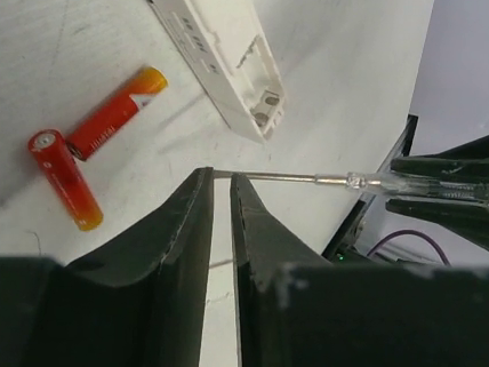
**Question:** Tell me the distance from the viewpoint to the battery at column 143, row 87. Reply in plain English.
**Answer:** Roughly 0.166 m.

**Question:** I'm aiming for the battery at column 143, row 87: left or right from here? Reply in plain English.
**Answer:** Left, that's it.

